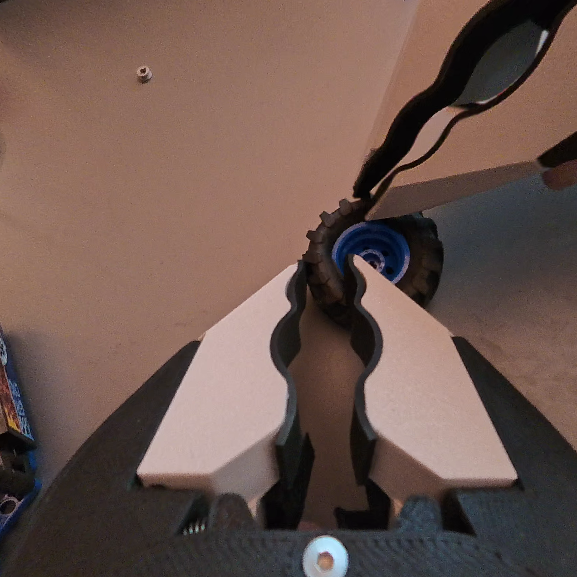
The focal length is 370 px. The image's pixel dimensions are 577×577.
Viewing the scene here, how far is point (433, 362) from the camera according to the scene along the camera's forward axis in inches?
3.27

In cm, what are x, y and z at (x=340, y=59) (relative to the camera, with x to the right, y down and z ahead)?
(3.1, -12.7, 20.9)

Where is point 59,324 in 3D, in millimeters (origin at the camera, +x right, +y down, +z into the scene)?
(-108, 18, 187)

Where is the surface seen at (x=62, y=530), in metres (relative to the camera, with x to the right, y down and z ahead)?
(-0.034, 0.037, 0.058)

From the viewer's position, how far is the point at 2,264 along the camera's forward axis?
207 millimetres

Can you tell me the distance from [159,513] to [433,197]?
115 millimetres

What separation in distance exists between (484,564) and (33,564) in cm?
6.3

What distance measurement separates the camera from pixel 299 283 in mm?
123

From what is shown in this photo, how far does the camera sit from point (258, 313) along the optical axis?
10.6cm

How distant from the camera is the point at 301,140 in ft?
0.642

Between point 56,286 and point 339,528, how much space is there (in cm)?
17.2

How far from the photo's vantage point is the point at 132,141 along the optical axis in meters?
0.219

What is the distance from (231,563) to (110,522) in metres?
0.022

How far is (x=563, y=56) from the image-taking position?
0.084 meters

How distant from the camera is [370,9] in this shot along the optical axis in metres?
0.217

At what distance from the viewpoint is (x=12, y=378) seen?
16.8cm

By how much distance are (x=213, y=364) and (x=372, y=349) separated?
0.041 meters
